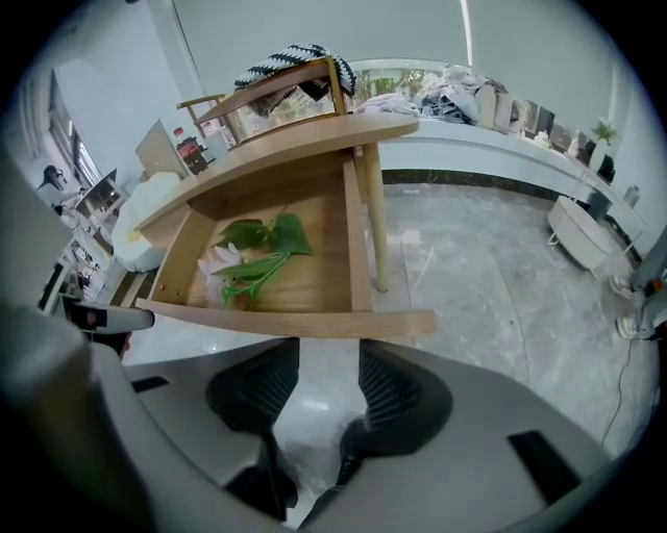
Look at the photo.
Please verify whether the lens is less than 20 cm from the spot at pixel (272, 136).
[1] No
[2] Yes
1
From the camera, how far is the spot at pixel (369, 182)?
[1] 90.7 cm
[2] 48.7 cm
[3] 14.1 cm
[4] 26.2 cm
4
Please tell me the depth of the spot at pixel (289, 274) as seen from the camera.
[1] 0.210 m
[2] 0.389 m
1
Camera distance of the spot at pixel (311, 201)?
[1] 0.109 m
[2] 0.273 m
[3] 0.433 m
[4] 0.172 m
2
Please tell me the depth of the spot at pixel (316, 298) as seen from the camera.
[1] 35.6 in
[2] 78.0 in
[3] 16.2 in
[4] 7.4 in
4
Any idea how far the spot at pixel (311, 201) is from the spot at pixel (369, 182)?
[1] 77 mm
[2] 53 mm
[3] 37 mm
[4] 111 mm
4
